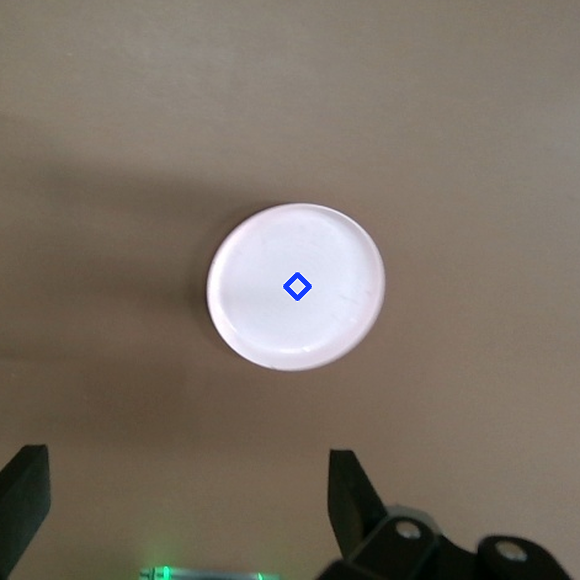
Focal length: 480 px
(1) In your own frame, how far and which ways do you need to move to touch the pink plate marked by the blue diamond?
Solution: Right by 9.2 cm; up by 1.9 cm; forward by 35.5 cm
